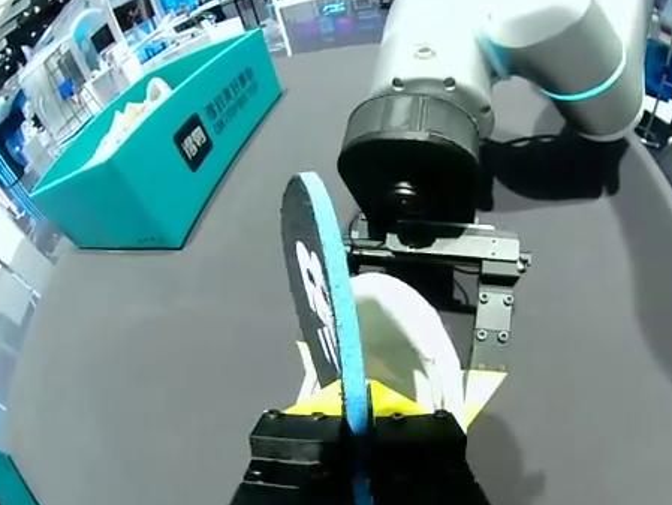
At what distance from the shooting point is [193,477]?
185mm

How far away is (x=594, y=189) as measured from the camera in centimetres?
25.7

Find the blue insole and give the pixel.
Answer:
(316, 283)

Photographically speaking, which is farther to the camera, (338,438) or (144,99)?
(144,99)

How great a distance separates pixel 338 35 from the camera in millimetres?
3566

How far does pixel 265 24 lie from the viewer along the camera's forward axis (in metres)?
4.326

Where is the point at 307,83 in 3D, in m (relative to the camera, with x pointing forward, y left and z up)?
(0.551, 0.062, 0.326)

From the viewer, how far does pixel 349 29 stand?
361.4 centimetres

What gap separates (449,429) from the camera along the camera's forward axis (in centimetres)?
7.5

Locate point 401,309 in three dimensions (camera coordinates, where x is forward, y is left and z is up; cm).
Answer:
(10.5, -2.2, -1.9)

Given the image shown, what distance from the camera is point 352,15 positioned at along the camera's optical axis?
3.910m

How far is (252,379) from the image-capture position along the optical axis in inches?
8.97

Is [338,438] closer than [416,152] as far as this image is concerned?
Yes

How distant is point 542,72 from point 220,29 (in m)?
5.164

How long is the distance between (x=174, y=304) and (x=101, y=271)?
0.627 ft

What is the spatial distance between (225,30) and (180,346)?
5.233m

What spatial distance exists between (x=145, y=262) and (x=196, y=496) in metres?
0.272

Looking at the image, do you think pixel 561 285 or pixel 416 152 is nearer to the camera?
pixel 416 152
